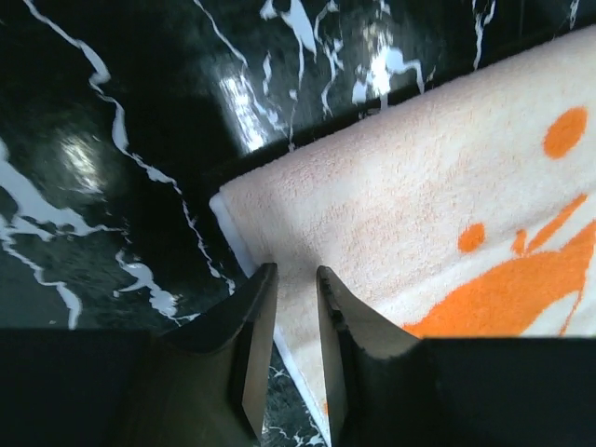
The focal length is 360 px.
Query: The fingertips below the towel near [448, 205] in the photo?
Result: Yes.
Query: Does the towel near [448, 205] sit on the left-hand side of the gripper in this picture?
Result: No.
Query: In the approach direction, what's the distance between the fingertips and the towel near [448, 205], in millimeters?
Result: 31
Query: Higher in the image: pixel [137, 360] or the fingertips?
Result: The fingertips.
